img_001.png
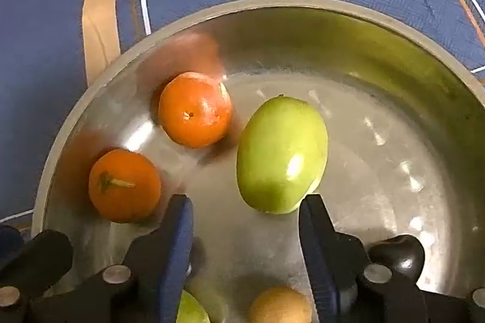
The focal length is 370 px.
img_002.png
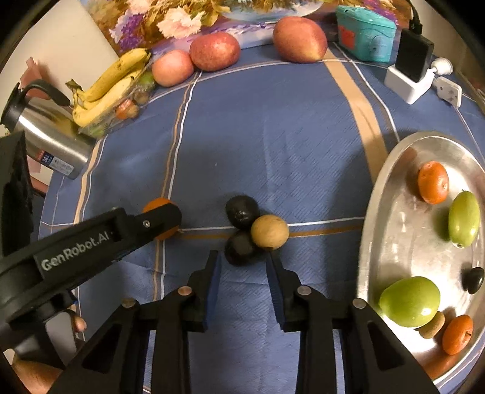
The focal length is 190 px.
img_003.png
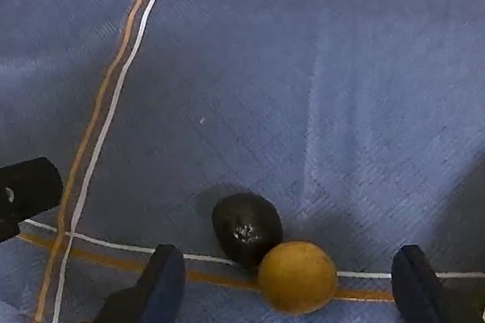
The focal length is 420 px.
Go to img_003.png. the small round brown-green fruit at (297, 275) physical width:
26 mm
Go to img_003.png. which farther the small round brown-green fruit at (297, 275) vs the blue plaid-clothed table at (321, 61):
the blue plaid-clothed table
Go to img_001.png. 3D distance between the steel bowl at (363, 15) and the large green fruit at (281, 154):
81 mm
